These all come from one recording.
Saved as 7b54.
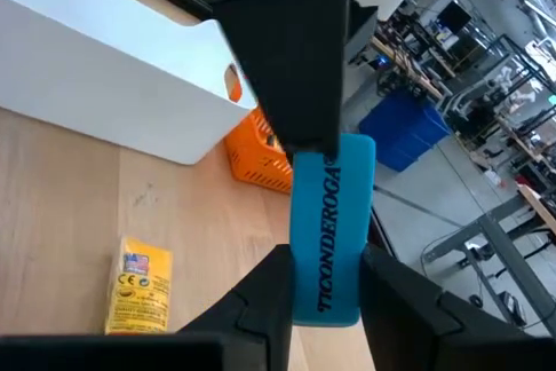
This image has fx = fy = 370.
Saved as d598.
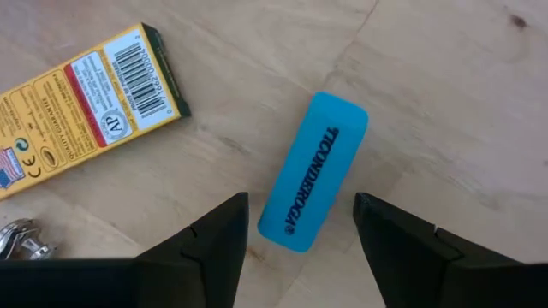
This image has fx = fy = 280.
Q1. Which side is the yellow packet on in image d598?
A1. left

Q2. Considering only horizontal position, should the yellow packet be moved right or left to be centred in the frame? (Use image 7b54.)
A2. right

